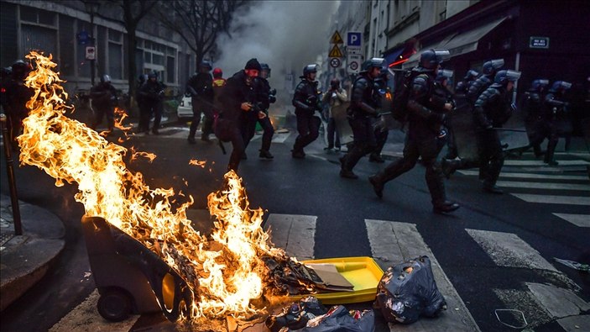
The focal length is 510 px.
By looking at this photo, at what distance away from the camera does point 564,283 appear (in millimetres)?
4359

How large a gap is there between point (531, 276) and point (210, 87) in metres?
9.83

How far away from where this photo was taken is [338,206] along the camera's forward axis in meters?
6.85

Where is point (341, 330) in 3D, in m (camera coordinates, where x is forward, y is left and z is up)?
(2.86, -0.26, -0.91)

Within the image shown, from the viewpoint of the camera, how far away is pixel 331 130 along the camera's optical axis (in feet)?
41.5

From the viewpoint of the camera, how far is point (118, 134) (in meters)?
15.0

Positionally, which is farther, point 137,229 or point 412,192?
point 412,192

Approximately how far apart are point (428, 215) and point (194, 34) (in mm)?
28985

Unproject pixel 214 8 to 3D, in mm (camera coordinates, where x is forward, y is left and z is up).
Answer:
(31000, 4850, 9448)

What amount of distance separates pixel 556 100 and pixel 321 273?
7.78 m

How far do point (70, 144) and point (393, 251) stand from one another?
3055mm

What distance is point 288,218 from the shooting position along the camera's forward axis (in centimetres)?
612

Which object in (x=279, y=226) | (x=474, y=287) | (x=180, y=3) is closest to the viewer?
(x=474, y=287)

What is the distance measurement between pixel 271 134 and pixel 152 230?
23.6ft

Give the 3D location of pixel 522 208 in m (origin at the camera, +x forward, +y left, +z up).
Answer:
(7.19, -3.17, -0.59)

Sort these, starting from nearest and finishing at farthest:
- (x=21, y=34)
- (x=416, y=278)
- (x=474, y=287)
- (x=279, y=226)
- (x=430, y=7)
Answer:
(x=416, y=278) < (x=474, y=287) < (x=279, y=226) < (x=430, y=7) < (x=21, y=34)

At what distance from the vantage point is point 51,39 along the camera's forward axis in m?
23.2

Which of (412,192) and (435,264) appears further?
(412,192)

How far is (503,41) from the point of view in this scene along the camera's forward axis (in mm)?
10898

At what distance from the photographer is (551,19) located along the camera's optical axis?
26.9 ft

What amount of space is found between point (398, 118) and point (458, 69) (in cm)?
650

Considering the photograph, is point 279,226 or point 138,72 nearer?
point 279,226

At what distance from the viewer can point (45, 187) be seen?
7.63m
